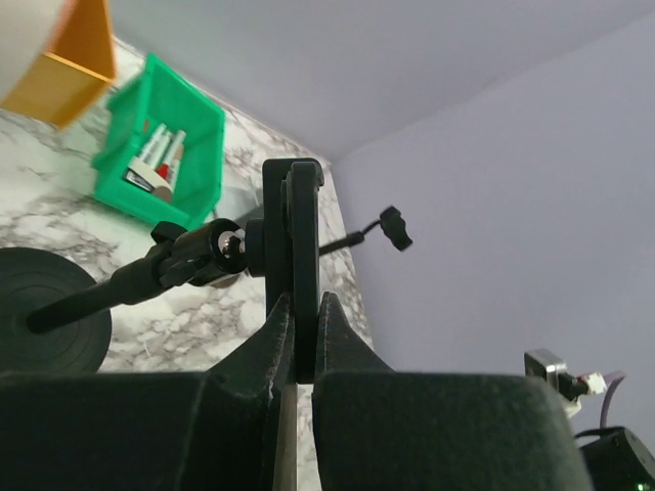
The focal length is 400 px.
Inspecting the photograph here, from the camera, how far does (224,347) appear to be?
1.711ft

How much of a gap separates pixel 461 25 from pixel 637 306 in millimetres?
575

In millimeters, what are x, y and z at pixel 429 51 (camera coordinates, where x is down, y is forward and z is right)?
(-352, 705, 174)

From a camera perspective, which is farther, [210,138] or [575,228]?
[575,228]

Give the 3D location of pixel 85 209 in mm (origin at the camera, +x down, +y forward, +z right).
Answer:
(-43, 414, -256)

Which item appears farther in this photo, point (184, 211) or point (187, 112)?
point (187, 112)

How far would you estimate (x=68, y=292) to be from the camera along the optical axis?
28.9cm

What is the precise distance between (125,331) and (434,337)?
643 mm

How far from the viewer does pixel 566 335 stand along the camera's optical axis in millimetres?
749

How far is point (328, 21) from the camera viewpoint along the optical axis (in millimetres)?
589

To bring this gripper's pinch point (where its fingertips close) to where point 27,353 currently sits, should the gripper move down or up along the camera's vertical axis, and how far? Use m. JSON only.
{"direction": "down", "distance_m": 0.048}

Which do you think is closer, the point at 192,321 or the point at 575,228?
the point at 192,321

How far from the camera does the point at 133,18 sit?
1.681 ft

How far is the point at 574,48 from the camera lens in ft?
2.58

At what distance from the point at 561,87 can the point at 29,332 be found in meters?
0.93

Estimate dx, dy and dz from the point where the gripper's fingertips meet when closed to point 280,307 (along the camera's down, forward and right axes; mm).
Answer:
(-1, -26, -9)

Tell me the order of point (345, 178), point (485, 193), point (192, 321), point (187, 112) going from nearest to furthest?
1. point (192, 321)
2. point (187, 112)
3. point (485, 193)
4. point (345, 178)

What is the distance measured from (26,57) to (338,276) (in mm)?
687

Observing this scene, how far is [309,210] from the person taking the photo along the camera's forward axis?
0.12m

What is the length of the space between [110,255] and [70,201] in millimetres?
66

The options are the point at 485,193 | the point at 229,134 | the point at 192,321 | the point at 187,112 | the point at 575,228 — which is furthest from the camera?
the point at 485,193

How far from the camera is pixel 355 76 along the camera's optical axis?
72.5 cm

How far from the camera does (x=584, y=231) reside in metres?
0.75

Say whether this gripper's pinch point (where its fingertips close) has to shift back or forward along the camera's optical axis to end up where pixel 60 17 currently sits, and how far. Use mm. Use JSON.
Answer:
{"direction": "forward", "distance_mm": 74}

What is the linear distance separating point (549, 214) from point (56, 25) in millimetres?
813

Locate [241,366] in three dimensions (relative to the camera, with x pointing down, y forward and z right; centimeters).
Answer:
(2.3, 8.0, -1.8)

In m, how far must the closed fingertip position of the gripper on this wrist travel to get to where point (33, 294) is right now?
0.23
